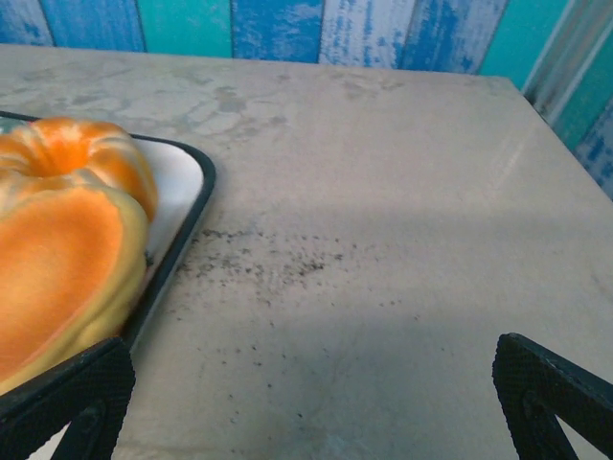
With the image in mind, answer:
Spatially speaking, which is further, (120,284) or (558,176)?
(558,176)

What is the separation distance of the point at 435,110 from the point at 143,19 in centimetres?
31.3

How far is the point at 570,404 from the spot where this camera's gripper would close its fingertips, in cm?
5.4

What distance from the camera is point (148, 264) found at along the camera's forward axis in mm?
200

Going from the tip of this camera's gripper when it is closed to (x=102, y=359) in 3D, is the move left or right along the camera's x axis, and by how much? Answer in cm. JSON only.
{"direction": "left", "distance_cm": 4.7}

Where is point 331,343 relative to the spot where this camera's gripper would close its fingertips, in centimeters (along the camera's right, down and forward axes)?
(1.1, 2.6, 9.5)

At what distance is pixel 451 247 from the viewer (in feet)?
0.797

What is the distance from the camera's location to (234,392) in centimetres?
17.1

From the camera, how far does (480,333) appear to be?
202mm

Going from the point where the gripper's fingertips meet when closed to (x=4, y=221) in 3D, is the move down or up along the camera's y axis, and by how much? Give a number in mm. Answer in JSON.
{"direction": "up", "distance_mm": 35}

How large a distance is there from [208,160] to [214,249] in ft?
0.224

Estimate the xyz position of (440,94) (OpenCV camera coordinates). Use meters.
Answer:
(0.138, -0.138, 0.386)

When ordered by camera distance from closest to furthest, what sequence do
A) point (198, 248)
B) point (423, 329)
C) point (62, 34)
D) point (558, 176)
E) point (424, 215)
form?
point (423, 329), point (198, 248), point (424, 215), point (558, 176), point (62, 34)

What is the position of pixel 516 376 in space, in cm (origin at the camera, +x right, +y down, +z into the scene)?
(4.8, 3.4, 8.5)

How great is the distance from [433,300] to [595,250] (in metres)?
0.132

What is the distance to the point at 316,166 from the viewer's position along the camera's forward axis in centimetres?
28.7

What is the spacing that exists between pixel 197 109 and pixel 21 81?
0.163 metres

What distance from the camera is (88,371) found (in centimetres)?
7.8

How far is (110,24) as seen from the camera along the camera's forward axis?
38.8 centimetres

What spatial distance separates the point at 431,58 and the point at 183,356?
1.335ft

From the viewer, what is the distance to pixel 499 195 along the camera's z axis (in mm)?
283

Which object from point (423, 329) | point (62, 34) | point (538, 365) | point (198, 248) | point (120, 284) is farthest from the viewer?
point (62, 34)

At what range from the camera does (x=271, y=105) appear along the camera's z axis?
342 millimetres

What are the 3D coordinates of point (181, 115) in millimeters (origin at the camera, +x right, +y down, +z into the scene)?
(-106, -96, 318)

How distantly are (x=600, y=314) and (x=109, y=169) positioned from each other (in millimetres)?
286

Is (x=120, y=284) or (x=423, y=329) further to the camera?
(x=423, y=329)

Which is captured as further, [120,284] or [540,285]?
[540,285]
